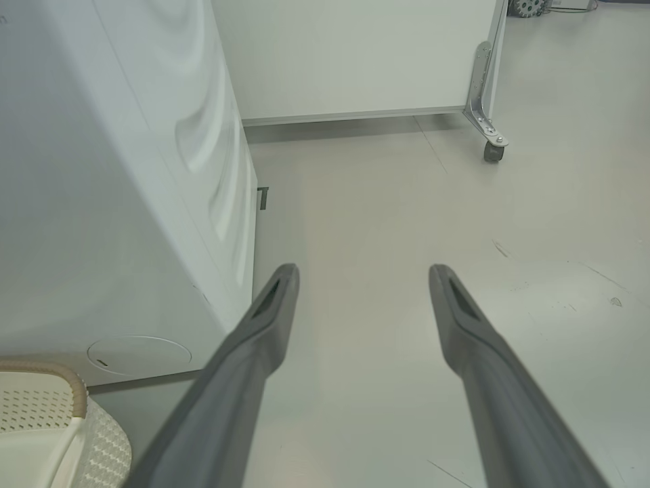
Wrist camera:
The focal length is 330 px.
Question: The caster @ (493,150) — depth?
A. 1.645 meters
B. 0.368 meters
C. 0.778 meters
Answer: C. 0.778 meters

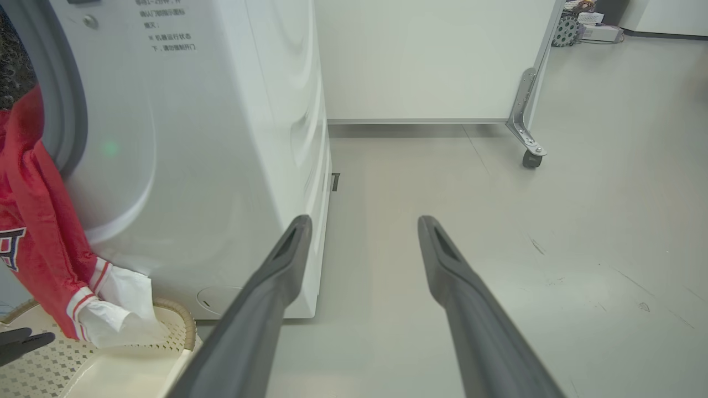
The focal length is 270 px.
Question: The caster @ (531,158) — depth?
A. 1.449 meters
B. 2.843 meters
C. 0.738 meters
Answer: C. 0.738 meters

